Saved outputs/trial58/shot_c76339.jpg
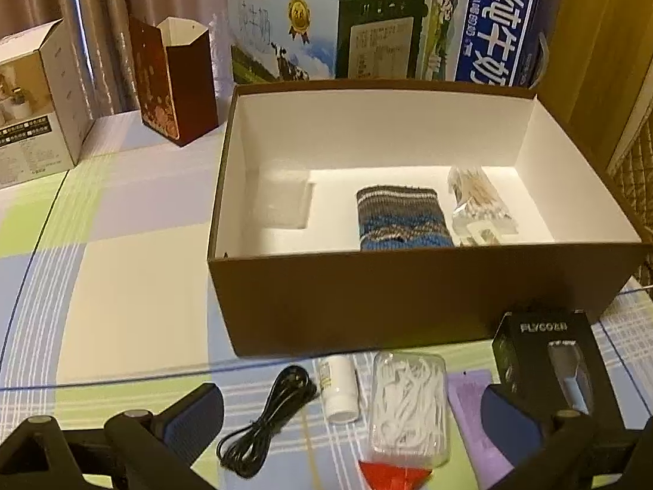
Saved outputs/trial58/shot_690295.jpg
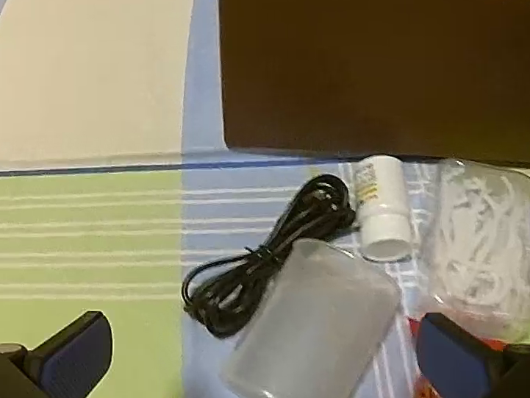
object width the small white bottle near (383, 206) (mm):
26
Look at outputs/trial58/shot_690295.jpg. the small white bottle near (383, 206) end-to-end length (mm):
53
